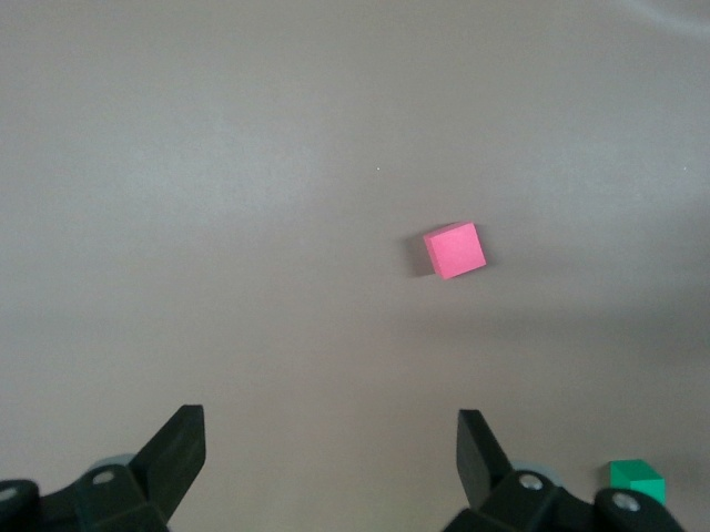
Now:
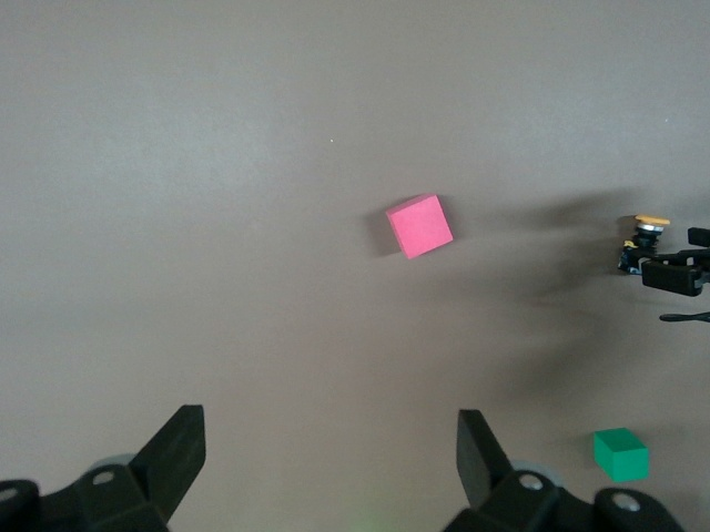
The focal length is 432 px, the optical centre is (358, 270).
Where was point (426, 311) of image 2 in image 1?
[456, 332]
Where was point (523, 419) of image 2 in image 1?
[543, 443]
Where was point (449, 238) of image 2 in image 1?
[483, 263]
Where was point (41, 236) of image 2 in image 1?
[106, 239]
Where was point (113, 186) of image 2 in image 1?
[177, 198]
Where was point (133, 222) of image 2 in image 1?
[191, 231]
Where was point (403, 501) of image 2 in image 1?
[422, 519]
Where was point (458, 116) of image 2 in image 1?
[495, 154]
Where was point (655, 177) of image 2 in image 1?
[673, 219]
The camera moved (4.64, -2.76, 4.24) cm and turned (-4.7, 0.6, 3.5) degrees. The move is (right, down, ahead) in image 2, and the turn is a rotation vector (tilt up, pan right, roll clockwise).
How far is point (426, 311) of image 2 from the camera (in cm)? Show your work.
In image 1: (456, 332)
Lens distortion: small
Corrected for the turn = (456, 332) rotated by (4.7, -0.6, -3.5) degrees = (453, 290)
Shift in x = 453 - 426 = 27 px
Pixels from centre = 453 - 358 = 95 px
Depth = (focal length * move right - pixels from centre * move ahead) / shift = (432 * 4.64 - 95 * 4.24) / 27 = (2004.48 - 402.8) / 27 = 1601.68 / 27 = 59.3 cm
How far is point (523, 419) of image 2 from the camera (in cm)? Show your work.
In image 1: (543, 443)
Lens distortion: small
Corrected for the turn = (543, 443) rotated by (4.7, -0.6, -3.5) degrees = (541, 392)
Shift in y = 392 - 419 = -27 px
Pixels from centre = 392 - 270 = 122 px
Depth = (focal length * move down - pixels from centre * move ahead) / shift = (432 * (-2.76) - 122 * 4.24) / (-27) = (-1192.32 - 517.28) / (-27) = -1709.6 / (-27) = 63.3 cm
